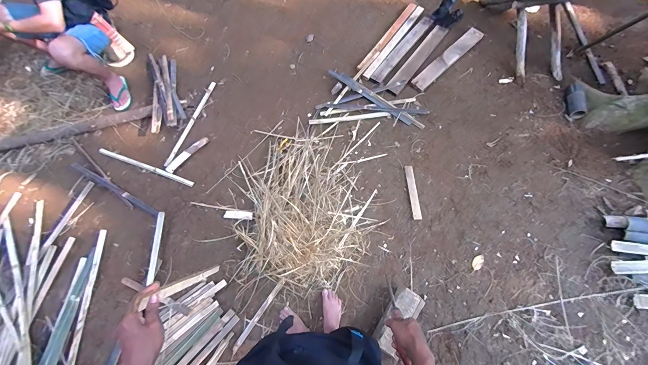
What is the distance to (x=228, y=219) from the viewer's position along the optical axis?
148.0cm

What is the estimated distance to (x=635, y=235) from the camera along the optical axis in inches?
54.32

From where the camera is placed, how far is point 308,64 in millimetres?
1925

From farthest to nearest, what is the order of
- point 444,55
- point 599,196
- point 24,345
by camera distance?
point 444,55, point 599,196, point 24,345

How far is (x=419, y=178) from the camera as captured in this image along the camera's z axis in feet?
5.305

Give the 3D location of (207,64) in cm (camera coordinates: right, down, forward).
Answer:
(-81.5, -82.1, 191.9)

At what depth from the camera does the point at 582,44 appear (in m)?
1.971

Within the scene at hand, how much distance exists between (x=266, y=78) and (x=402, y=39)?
3.342 ft

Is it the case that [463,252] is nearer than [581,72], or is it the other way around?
[463,252]

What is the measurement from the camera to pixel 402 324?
23.75 inches

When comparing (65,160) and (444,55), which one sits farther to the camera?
(444,55)

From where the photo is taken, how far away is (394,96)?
5.959ft

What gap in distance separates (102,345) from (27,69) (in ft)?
6.538

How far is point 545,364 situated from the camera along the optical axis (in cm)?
123.1

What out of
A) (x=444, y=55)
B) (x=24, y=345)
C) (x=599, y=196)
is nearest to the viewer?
(x=24, y=345)

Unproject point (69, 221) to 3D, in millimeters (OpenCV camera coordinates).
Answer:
(-1368, 208, 1476)

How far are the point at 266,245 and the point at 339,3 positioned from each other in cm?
190.4

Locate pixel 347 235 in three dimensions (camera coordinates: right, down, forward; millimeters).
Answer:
(124, 275, 1432)

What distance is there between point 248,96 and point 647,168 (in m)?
2.454

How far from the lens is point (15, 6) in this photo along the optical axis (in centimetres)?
146.4

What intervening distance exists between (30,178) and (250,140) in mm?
1284

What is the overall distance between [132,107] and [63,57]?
0.427 m

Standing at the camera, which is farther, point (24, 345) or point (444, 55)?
point (444, 55)
